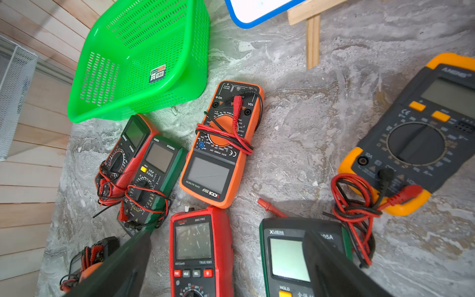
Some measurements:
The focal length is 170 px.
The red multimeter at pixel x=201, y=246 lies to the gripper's left.
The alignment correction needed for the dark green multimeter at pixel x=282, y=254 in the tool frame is 6 cm right and 9 cm down.
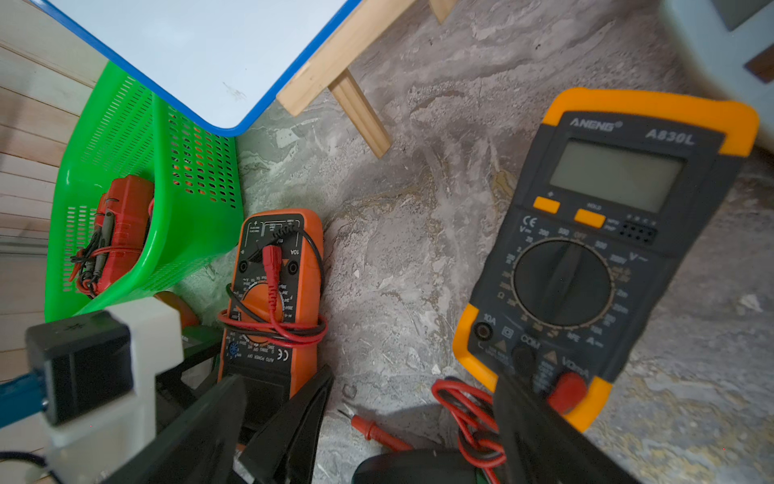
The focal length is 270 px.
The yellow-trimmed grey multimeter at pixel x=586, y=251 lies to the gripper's right.
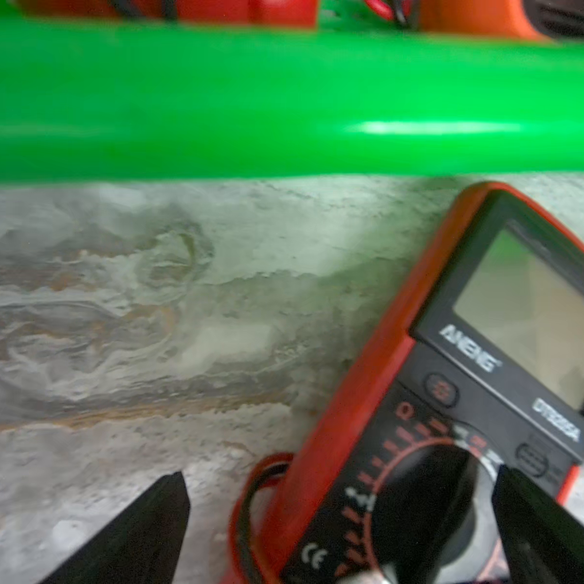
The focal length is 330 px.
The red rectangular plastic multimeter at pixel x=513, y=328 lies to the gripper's right.
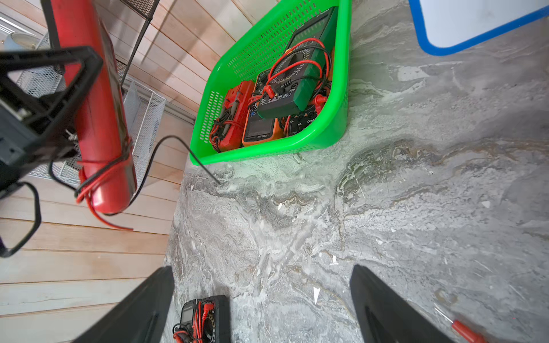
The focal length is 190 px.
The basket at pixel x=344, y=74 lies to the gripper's right.
